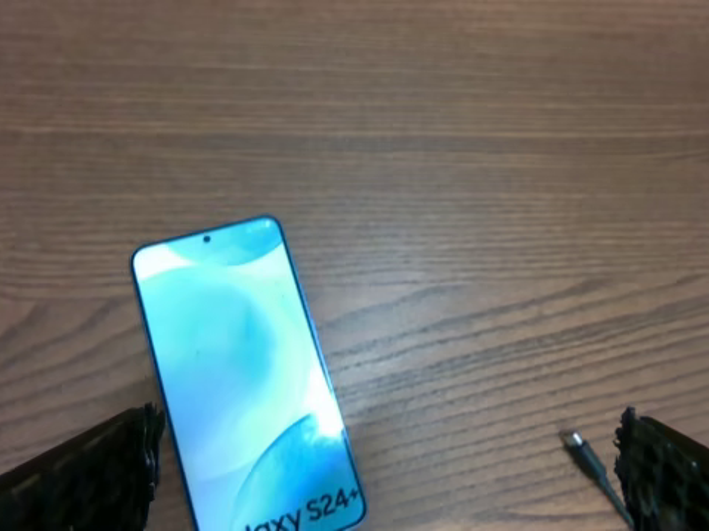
I'd like the distance from the camera to pixel x=185, y=294. Answer in centimeters. A rough figure will do. 24 cm
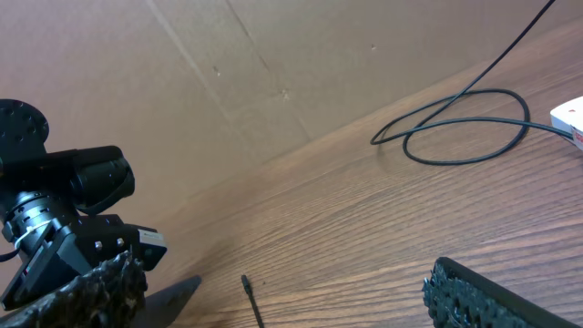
I'd like the distance from the camera to pixel x=79, y=249. Answer in centimeters. A rough figure will do. 24 cm
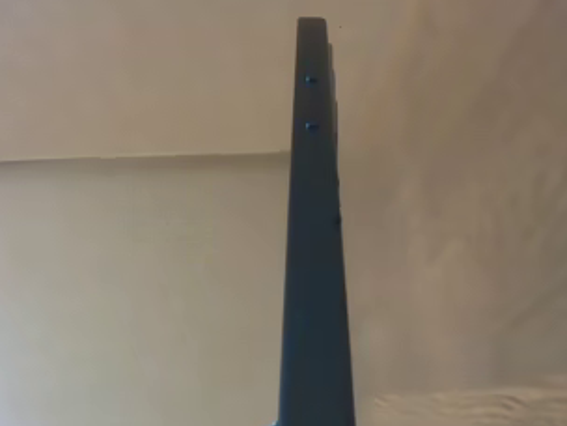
I'd like the distance from the camera to pixel x=103, y=111. Answer in centimeters. A rough figure will do. 78 cm
